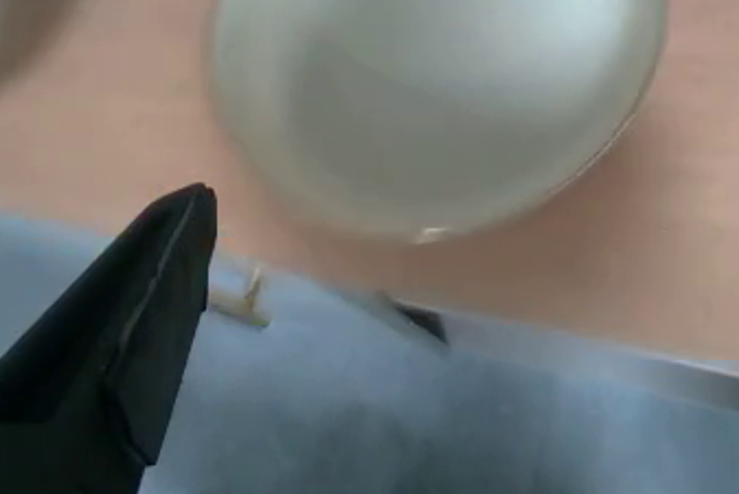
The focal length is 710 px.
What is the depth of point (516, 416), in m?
0.935
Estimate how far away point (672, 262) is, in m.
0.208
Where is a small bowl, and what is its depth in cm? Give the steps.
Position in the image: (435, 31)
Edge pixels: (213, 38), (663, 38)
Size in the image = 663 - 213 = 450 px
True size ≈ 15.7 cm
Distance = focal length × true size / size in the image = 710 × 15.7 / 450 = 24.8 cm
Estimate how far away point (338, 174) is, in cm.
23.5
